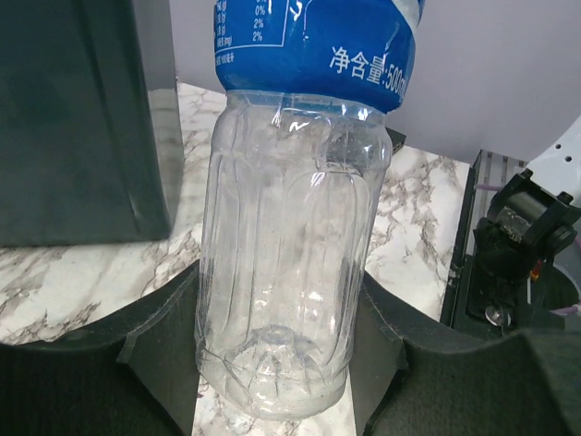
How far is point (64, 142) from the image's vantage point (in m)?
0.368

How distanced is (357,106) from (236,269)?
0.054m

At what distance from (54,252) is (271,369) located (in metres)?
0.490

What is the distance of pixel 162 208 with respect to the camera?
0.462m

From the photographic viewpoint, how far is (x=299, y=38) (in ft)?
0.267

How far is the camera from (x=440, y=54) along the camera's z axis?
0.642m

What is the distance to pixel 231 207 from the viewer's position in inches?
3.93

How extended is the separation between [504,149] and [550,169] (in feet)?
1.143

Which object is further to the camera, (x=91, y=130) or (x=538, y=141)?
(x=538, y=141)

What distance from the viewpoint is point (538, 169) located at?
394 mm

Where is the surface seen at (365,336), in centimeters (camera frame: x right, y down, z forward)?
(2.0, 3.1, 9.5)

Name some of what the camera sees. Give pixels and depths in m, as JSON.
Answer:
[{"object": "bottle", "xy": [290, 274], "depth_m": 0.099}]

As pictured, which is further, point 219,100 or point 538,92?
point 219,100

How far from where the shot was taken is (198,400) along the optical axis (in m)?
0.356

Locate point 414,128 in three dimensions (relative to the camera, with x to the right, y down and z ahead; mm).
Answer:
(255, -183, 744)

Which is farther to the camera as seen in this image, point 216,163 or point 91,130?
point 91,130

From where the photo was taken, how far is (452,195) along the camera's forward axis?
0.623 meters

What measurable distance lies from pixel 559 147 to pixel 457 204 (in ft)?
0.746
